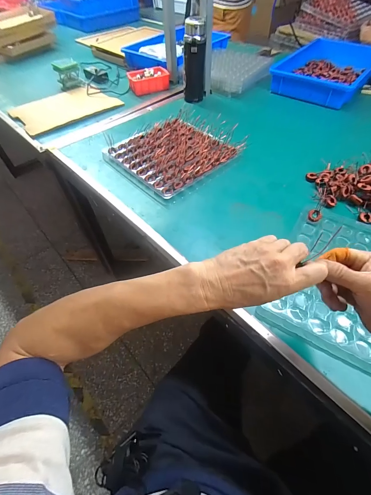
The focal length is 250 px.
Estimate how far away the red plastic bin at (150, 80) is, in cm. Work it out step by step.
Endpoints: (128, 85), (169, 78)
Physical span: about 16.4 cm
Span in the image = sqrt((169 - 128)^2 + (85 - 78)^2) = 42 px
Depth = focal length * physical span / span in the image = 250 * 16.4 / 42 = 97.6 cm
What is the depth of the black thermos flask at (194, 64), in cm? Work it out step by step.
Endpoints: (194, 16), (194, 103)
Physical span: about 29.7 cm
Span in the image = 103 - 16 = 87 px
Depth = focal length * physical span / span in the image = 250 * 29.7 / 87 = 85.3 cm
